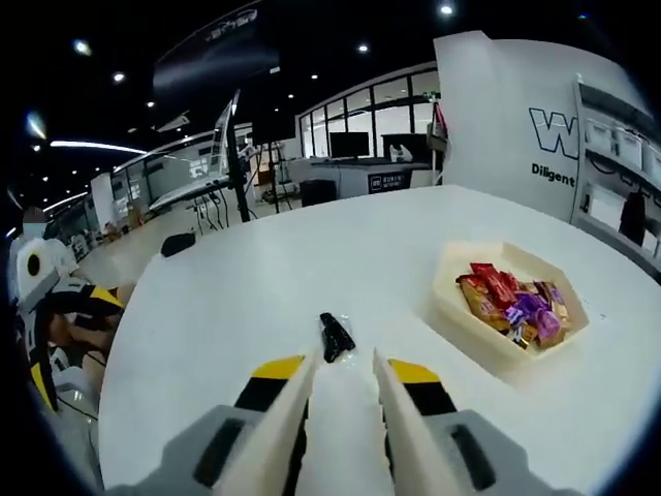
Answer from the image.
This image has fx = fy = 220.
the spot at pixel x=329, y=375 or the spot at pixel x=210, y=135 nearer camera:
spot at pixel x=329, y=375
the spot at pixel x=431, y=246 distance from lens (m):
0.34
camera depth of the spot at pixel x=414, y=222 (m):
0.44
closer to camera (the spot at pixel x=200, y=391 vs the spot at pixel x=431, y=288):
spot at pixel x=200, y=391
measured depth of the spot at pixel x=479, y=302 (m):
0.18
